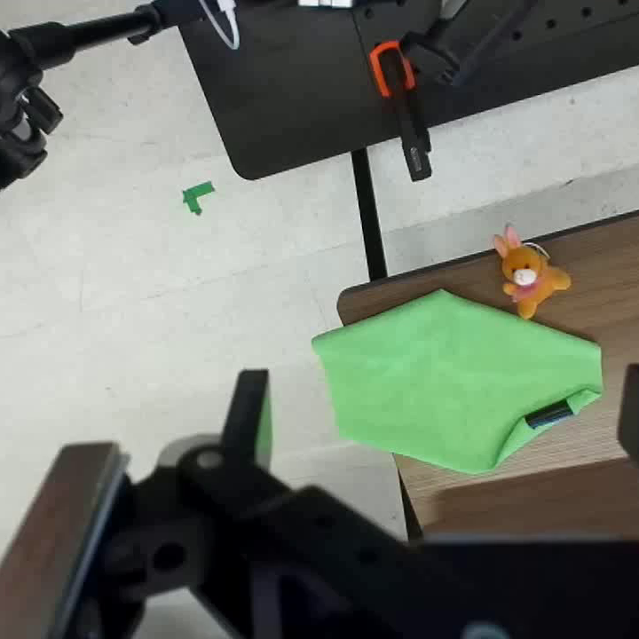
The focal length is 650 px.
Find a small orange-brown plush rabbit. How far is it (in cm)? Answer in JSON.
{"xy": [534, 278], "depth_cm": 65.9}
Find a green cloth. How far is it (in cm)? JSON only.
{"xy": [443, 366], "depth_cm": 73.3}
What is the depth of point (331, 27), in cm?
64.3
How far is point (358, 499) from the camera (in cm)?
186.3
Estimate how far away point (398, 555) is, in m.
0.080
